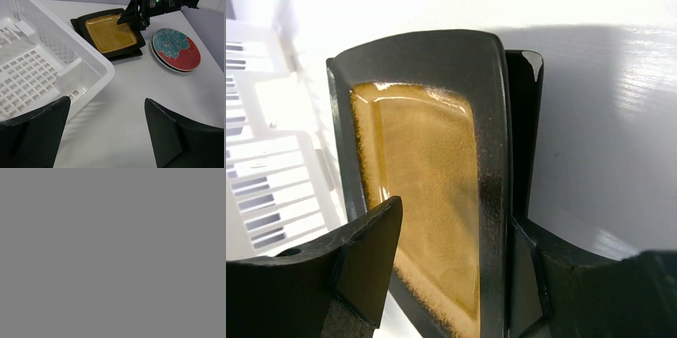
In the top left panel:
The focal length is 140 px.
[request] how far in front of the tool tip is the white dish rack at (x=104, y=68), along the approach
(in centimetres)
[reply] 12.7 cm
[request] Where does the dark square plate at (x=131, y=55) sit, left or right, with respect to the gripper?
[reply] right
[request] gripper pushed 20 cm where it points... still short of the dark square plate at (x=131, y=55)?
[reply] yes
